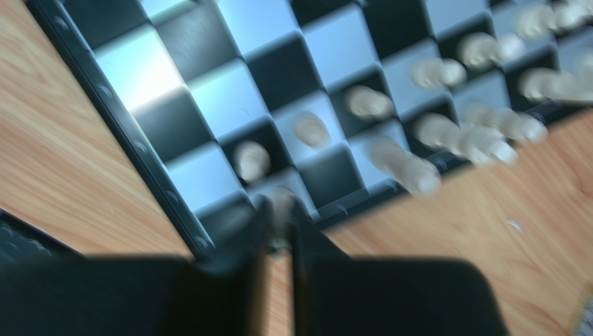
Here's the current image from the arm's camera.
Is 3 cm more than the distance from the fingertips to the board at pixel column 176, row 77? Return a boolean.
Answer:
False
